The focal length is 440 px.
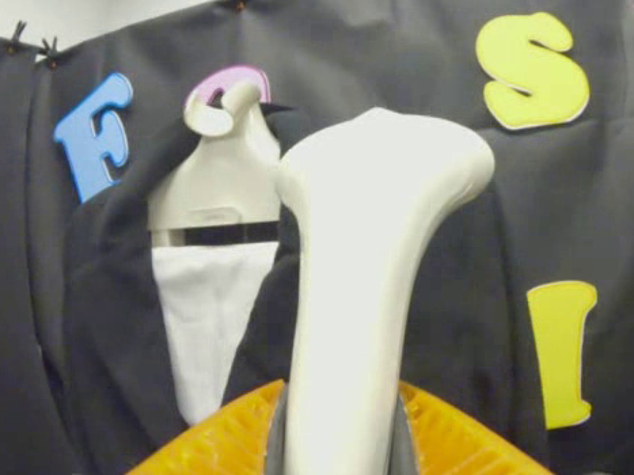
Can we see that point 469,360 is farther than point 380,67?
No

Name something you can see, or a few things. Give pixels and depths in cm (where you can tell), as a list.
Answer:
- orange ridged mat (202,453): 9.3 cm
- steamer (361,258)

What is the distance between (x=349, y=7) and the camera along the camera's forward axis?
745mm

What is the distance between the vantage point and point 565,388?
0.594m

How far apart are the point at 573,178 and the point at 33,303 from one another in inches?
45.00

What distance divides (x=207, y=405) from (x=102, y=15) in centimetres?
152.6

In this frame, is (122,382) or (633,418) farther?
(633,418)

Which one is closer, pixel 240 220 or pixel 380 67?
pixel 240 220

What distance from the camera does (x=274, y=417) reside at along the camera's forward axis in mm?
114

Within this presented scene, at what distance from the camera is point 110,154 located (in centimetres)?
87.4

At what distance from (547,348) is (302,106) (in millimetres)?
632

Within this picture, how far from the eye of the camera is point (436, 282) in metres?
0.273

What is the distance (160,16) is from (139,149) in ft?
1.291

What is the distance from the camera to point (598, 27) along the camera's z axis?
0.589 metres

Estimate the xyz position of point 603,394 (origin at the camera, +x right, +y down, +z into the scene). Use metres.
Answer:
(0.476, 0.318, 0.577)

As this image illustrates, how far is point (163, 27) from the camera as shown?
0.874 meters

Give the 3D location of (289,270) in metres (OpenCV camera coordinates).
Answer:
(-0.017, 0.023, 0.266)

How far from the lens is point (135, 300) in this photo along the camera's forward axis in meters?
0.324
